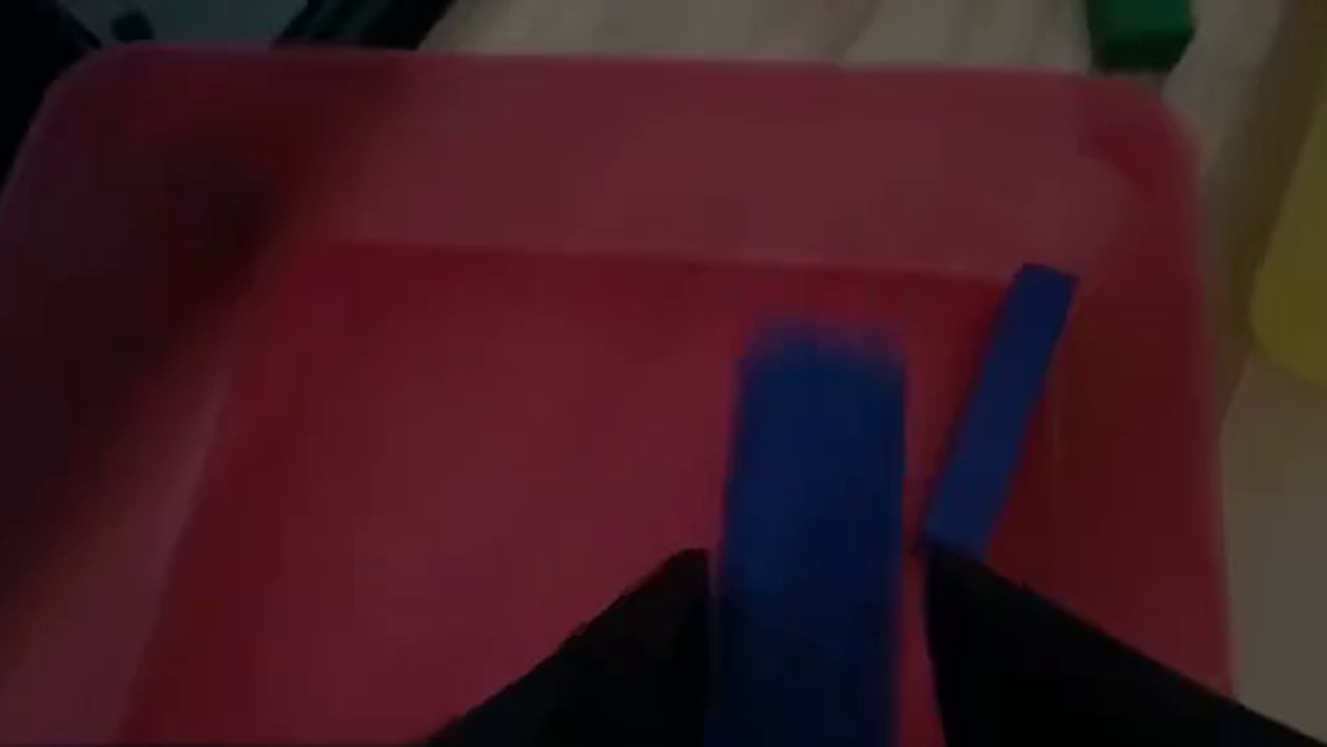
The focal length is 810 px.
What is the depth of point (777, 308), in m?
0.227
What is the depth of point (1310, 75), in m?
0.239
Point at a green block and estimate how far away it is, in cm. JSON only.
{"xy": [1154, 45], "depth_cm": 23.9}
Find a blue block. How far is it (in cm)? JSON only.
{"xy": [812, 524], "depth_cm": 9.7}
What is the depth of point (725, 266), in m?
0.233
